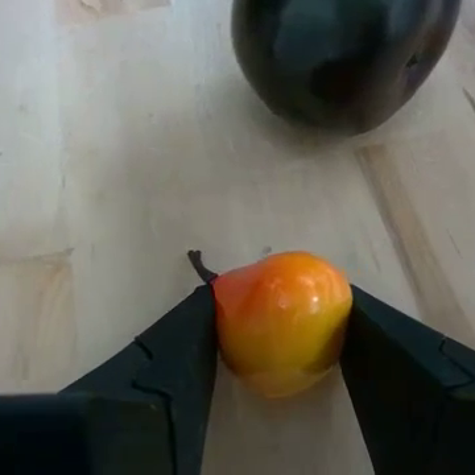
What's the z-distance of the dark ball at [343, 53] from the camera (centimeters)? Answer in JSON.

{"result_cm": 9.7}

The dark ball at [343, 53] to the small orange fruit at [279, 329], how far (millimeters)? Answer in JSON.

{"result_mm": 63}

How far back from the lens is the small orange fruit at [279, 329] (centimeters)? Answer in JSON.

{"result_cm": 8.1}

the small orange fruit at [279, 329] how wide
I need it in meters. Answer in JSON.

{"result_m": 0.027}

